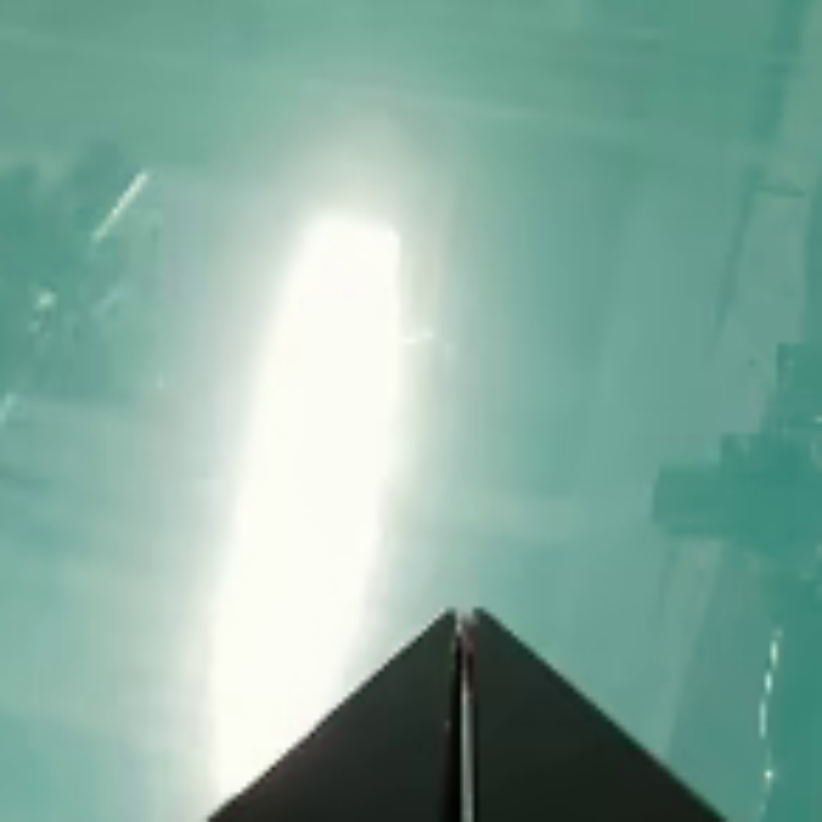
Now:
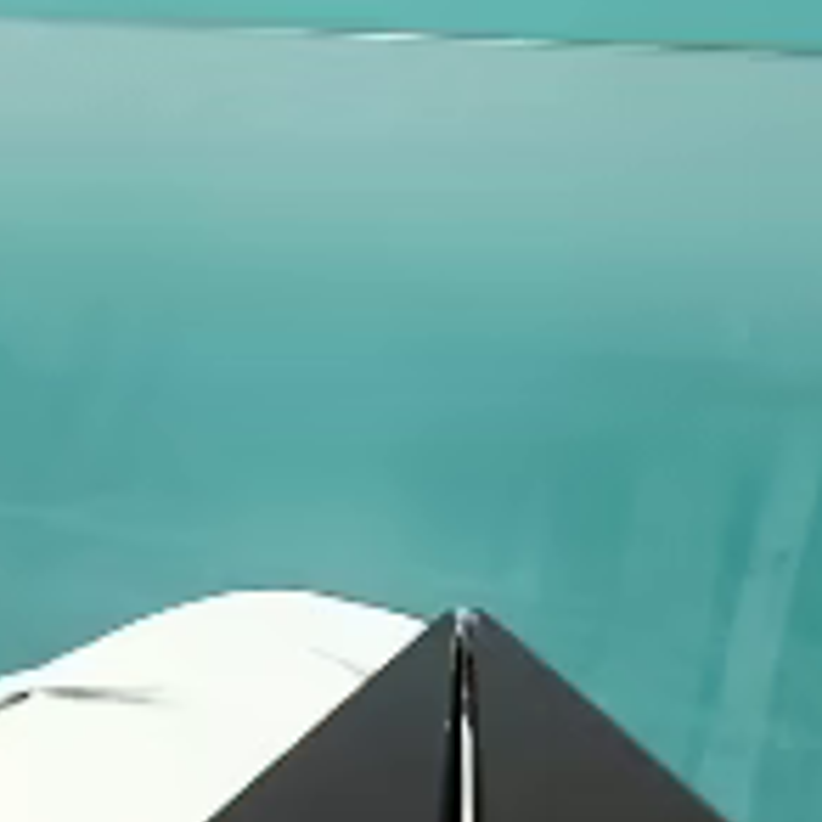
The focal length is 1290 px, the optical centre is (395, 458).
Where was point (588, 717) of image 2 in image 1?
on the gripper
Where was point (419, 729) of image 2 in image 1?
on the gripper
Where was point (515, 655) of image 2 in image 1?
on the gripper
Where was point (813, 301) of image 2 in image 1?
out of view
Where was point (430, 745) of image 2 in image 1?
on the gripper
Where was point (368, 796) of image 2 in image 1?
on the gripper
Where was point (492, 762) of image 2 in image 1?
on the gripper
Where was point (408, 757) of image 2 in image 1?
on the gripper
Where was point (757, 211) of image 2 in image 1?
out of view
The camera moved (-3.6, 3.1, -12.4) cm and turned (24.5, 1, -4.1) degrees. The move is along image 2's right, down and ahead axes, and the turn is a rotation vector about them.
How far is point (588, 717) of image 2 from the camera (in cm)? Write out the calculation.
Same point in image 1: it moves with the camera, so can't triangulate
Depth by eye ≈ 13.3 cm
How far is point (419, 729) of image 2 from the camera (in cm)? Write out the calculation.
Same point in image 1: it moves with the camera, so can't triangulate
Depth by eye ≈ 13.0 cm
